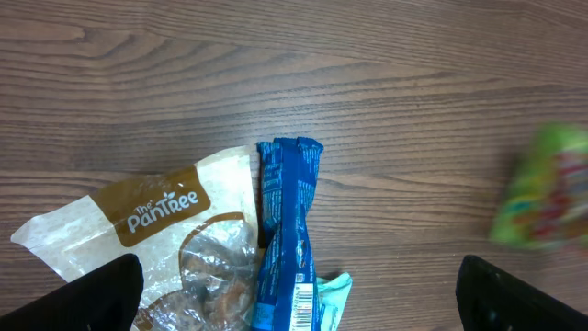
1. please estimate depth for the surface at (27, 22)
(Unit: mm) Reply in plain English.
It's about 243 mm away.
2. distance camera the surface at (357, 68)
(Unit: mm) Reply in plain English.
Approximately 313 mm.
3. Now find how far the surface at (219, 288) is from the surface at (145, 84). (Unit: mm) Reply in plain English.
The distance is about 186 mm.
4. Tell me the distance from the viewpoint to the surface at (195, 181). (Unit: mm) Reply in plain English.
236 mm from the camera.
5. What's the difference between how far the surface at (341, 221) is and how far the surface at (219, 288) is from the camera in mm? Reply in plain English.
By about 59 mm.
